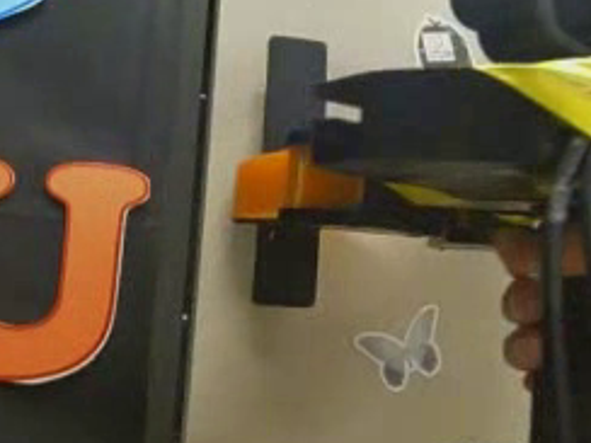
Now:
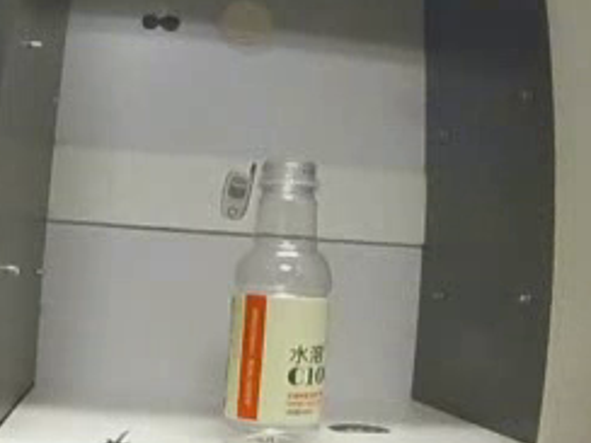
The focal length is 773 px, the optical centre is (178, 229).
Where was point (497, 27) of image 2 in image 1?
out of view
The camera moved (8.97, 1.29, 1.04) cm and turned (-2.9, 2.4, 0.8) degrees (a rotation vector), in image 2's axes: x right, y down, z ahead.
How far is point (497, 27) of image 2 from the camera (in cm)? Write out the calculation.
Same point in image 1: out of view, so can't triangulate
Depth by eye ~ 53.6 cm
